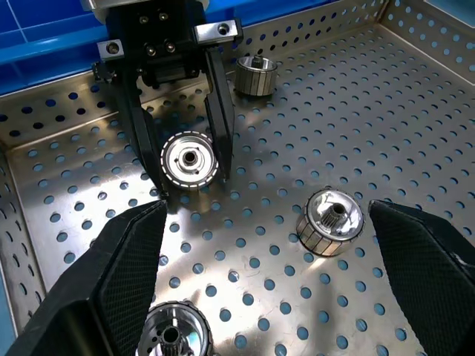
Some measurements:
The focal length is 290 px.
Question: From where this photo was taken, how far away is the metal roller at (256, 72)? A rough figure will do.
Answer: Its depth is about 23 cm.

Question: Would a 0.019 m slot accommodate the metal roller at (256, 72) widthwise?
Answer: no

